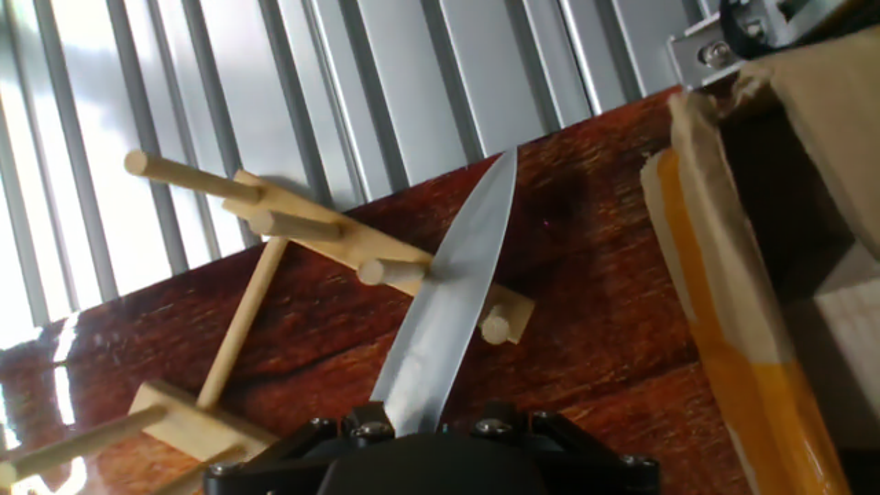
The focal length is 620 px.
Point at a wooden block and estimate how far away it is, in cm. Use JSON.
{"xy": [202, 432], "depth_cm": 29.4}
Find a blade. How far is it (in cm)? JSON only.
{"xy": [426, 355], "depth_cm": 27.5}
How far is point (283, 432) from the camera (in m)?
0.306
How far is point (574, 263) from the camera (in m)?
0.297
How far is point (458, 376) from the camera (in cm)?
29.8
